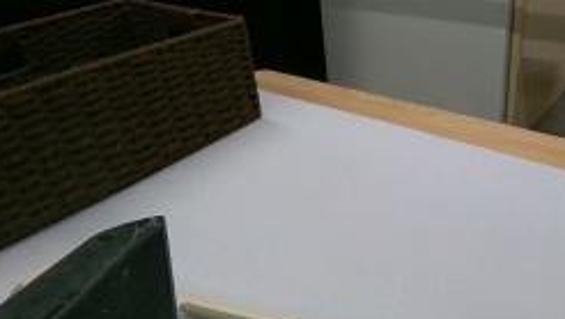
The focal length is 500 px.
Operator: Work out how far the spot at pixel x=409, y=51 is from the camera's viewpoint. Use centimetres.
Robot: 171.3 centimetres
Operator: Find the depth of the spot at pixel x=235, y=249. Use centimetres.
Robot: 41.2 centimetres
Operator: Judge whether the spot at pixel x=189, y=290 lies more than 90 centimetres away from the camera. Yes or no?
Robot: No
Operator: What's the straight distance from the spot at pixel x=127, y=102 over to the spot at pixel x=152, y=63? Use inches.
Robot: 1.8 inches
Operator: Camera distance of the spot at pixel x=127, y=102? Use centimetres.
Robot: 50.6 centimetres
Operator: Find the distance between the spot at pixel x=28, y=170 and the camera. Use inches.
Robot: 18.1 inches
